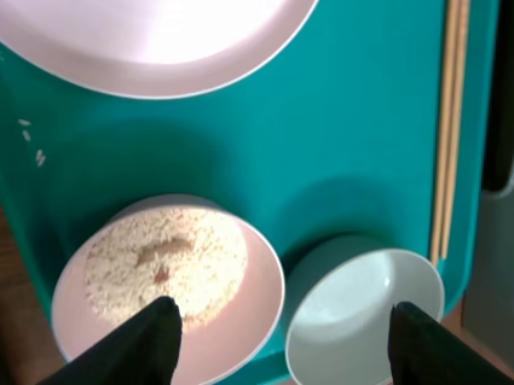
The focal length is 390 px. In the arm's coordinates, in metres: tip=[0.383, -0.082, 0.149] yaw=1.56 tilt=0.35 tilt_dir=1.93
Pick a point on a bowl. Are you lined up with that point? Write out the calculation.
Bowl: pixel (221, 344)
Spot straight below the gripper: (200, 153)
Offset right in the image ~ 0.002 m
Offset up in the image ~ -0.113 m
Image right, in the arm's axes = (cos(yaw), sin(yaw)) = (cos(1.56), sin(1.56)) = (0.011, 1.000)
Image up, in the arm's axes = (-sin(yaw), cos(yaw)) = (-1.000, 0.011)
Move = offset right * image right + offset up * image up = 0.002 * (0.011, 1.000) + (-0.113) * (-1.000, 0.011) = (0.113, 0.001) m
Goal = tip + move = (0.383, -0.082) + (0.113, 0.001) = (0.496, -0.081) m
Distance to move = sqrt(0.113**2 + 0.001**2) = 0.113 m
Lined up (within 0.02 m)? 0.113 >= 0.02, so no
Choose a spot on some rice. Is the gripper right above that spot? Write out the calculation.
Rice: pixel (171, 251)
Spot straight below the gripper: (200, 153)
Offset right in the image ~ -0.022 m
Offset up in the image ~ -0.053 m
Image right, in the arm's axes = (cos(yaw), sin(yaw)) = (cos(1.56), sin(1.56)) = (0.011, 1.000)
Image up, in the arm's axes = (-sin(yaw), cos(yaw)) = (-1.000, 0.011)
Move = offset right * image right + offset up * image up = -0.022 * (0.011, 1.000) + (-0.053) * (-1.000, 0.011) = (0.053, -0.023) m
Goal = tip + move = (0.383, -0.082) + (0.053, -0.023) = (0.436, -0.105) m
Distance to move = sqrt(0.053**2 + (-0.023)**2) = 0.058 m
Lined up (within 0.02 m)? 0.058 >= 0.02, so no
